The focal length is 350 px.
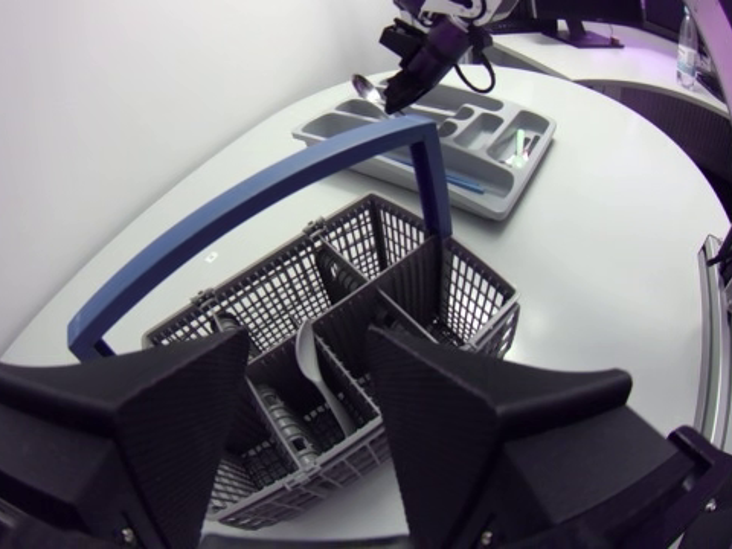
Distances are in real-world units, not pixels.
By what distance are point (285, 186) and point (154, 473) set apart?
0.371 feet

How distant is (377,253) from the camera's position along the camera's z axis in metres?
0.304

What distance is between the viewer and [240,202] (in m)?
0.125

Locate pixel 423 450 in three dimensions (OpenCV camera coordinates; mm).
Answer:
(15, 42, 74)

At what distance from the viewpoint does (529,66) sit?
2.751 ft

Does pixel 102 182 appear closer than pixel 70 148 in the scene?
No

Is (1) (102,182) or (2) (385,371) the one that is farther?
(1) (102,182)

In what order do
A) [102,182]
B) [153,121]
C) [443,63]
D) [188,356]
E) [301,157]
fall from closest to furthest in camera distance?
[188,356], [301,157], [443,63], [102,182], [153,121]

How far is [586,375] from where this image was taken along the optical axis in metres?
0.055

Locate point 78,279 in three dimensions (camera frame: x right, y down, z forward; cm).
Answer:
(-50.4, 2.0, 45.8)

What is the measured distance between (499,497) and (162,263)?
0.423 feet

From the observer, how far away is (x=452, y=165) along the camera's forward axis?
457 mm

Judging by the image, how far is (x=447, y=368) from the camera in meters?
0.066

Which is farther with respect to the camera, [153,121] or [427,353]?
[153,121]

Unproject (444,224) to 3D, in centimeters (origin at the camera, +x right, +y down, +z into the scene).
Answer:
(5.2, -3.2, 22.3)

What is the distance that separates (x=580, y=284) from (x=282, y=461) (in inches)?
13.13

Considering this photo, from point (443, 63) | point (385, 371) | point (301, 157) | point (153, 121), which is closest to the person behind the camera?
point (385, 371)

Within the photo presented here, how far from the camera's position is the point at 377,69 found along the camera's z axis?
1028mm

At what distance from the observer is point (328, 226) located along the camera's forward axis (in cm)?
26.7

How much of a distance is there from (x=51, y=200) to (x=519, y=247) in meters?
0.717

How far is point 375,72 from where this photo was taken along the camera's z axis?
1.030m

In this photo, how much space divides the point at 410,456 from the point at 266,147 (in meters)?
0.648

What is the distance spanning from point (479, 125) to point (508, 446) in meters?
0.546
